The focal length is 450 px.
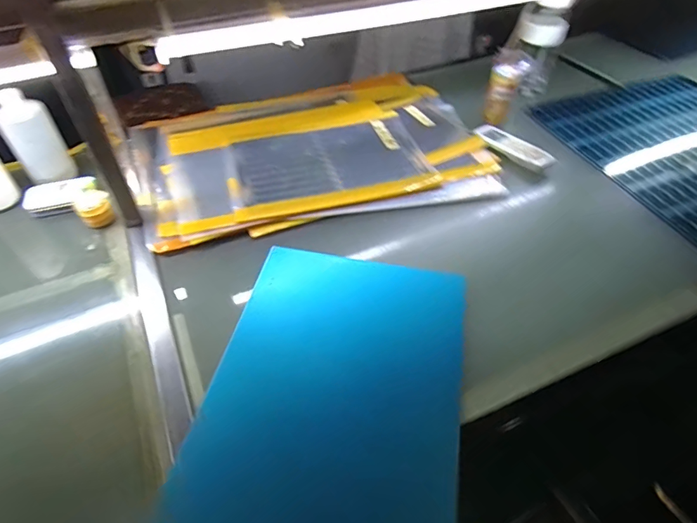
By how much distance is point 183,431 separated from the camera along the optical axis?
0.499m

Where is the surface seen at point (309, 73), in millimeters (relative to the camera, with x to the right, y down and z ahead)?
(-162, -776, 1838)

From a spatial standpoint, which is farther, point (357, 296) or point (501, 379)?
point (357, 296)

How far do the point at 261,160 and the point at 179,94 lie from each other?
2.322ft

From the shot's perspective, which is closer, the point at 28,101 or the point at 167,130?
the point at 28,101

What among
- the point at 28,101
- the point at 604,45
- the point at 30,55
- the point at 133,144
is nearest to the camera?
the point at 30,55

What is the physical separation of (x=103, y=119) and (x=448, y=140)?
64.2 centimetres

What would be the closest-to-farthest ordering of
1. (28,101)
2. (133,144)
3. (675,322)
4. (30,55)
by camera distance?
(30,55) < (675,322) < (28,101) < (133,144)

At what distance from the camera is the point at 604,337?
1.962 feet

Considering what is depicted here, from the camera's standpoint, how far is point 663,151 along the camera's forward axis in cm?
130.6

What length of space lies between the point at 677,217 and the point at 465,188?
0.332 metres

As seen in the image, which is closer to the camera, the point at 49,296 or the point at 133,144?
the point at 49,296

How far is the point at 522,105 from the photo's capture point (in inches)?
41.81

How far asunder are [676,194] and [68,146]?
3.591 ft

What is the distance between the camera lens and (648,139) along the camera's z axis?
90.6 centimetres

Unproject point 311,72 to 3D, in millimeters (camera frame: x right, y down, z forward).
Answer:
(-154, -780, 1837)

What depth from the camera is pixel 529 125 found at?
1059mm

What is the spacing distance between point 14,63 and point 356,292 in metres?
0.511

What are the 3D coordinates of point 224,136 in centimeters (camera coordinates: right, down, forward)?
(-24.5, -24.6, 86.5)

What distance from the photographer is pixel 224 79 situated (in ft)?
5.568

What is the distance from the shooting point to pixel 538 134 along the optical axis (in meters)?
1.065

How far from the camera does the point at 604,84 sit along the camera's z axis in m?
1.018

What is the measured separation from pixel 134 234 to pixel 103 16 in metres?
0.310
